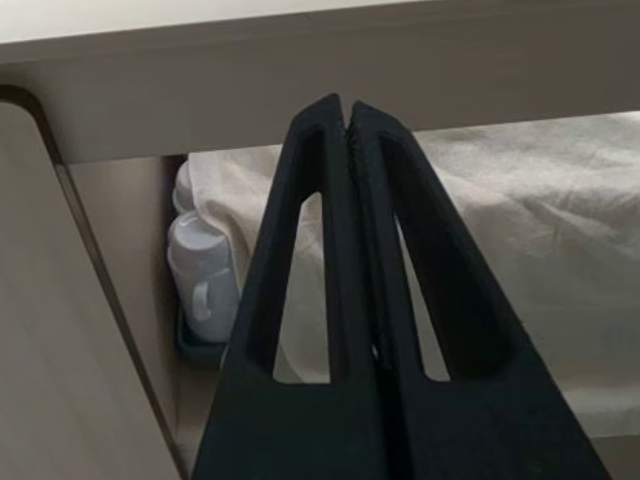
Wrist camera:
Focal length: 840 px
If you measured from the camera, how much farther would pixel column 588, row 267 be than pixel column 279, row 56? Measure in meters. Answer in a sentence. The difference in camera distance, pixel column 588, row 267 minus pixel column 279, row 56, is 0.329 m.
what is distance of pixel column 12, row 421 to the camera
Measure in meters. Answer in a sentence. Looking through the camera, pixel column 12, row 421 is about 0.760 m away.
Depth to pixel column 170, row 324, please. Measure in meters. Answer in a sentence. The range from the camera to pixel column 170, row 324 is 0.840 m.
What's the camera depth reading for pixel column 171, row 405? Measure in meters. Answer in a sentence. Along the camera's viewing axis, pixel column 171, row 405 is 0.822 m out.
